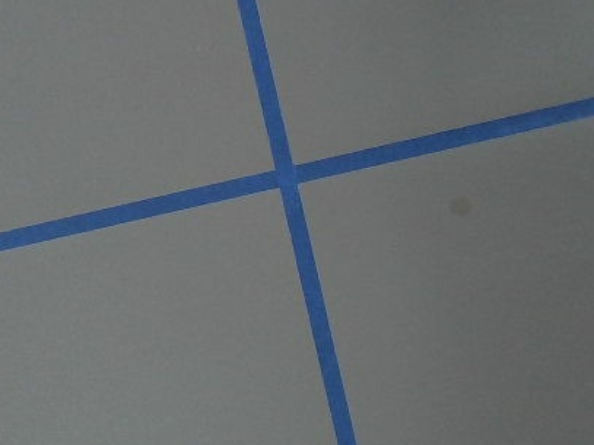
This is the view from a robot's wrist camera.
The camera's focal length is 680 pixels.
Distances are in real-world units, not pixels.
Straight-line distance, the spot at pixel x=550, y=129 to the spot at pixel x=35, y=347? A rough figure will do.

About 30 centimetres apart.

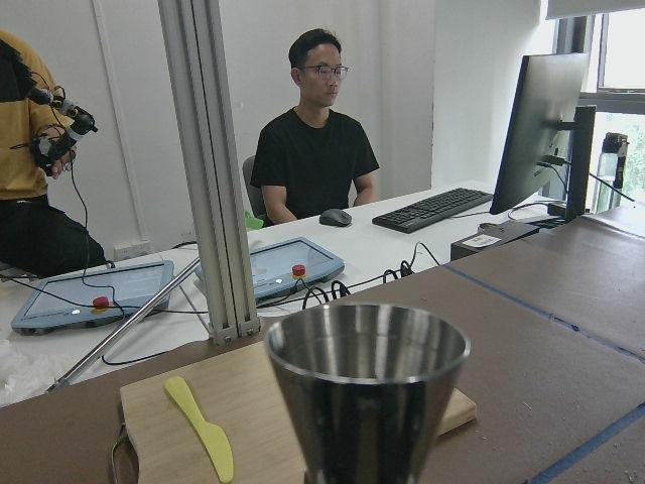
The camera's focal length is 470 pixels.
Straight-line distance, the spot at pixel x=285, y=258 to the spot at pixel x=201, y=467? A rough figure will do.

About 71 centimetres apart.

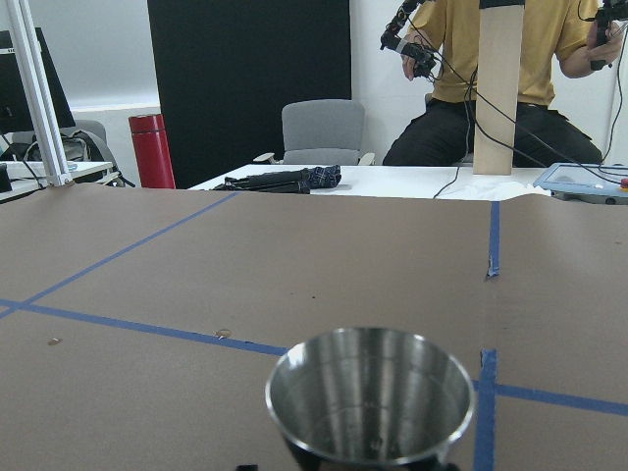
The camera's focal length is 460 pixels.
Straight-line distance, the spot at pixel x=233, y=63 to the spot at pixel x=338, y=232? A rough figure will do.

About 224 centimetres apart.

